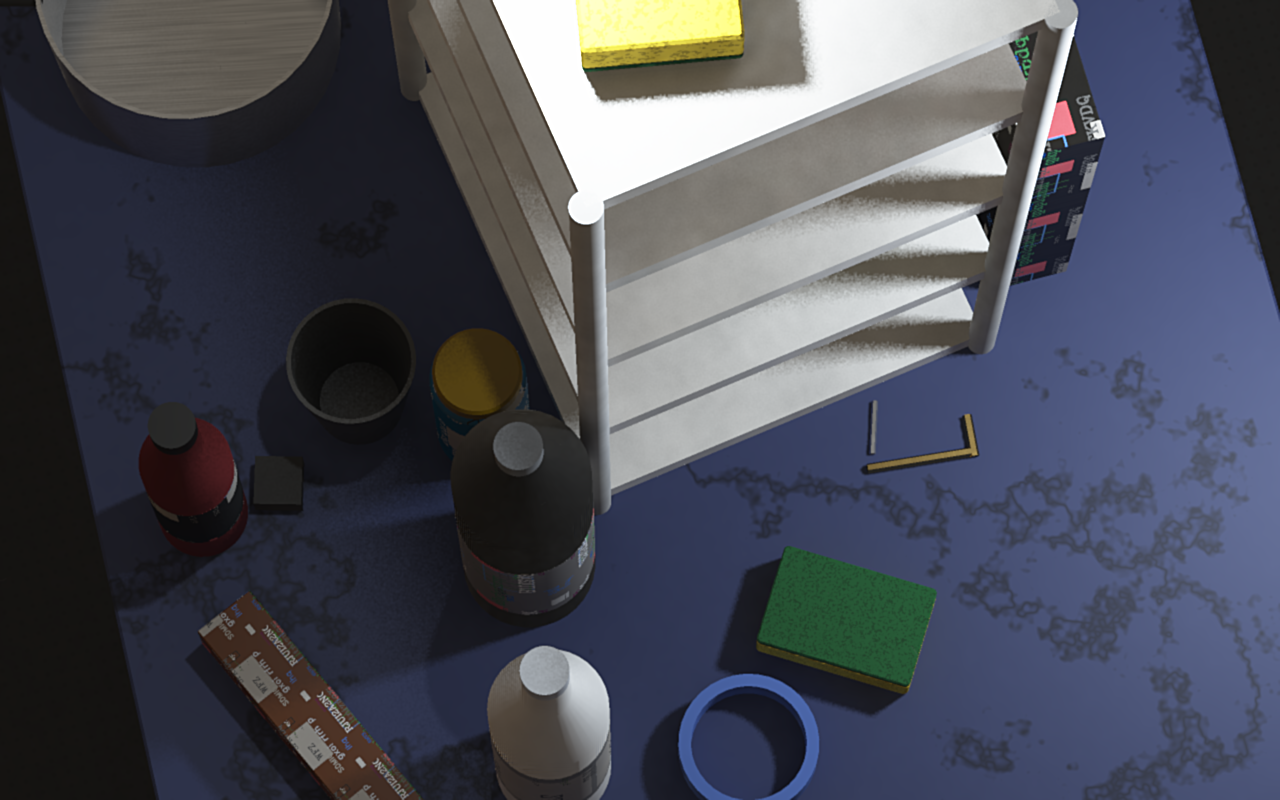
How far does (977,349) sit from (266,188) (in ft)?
1.621

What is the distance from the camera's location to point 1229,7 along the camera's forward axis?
171.16 inches

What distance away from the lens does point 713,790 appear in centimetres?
324.7

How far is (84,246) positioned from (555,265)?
48.4cm

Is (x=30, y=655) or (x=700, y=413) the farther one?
(x=30, y=655)

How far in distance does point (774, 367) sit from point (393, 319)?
26.5cm

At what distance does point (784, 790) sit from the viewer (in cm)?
324.7

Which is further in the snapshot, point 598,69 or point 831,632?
point 831,632

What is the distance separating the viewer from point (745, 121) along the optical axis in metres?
2.695

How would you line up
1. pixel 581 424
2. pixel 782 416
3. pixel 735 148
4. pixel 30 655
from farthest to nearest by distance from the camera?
pixel 30 655 → pixel 782 416 → pixel 581 424 → pixel 735 148

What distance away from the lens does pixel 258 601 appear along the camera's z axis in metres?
3.267

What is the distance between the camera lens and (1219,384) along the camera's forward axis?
3343 millimetres

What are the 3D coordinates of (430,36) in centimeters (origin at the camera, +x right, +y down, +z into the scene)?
(-13.6, -23.5, 321.8)

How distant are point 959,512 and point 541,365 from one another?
29.6cm

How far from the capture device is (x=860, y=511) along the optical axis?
3.320 metres

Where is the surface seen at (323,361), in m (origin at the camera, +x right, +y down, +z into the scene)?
(-0.211, -0.026, 3.314)

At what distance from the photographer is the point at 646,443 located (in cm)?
331.4
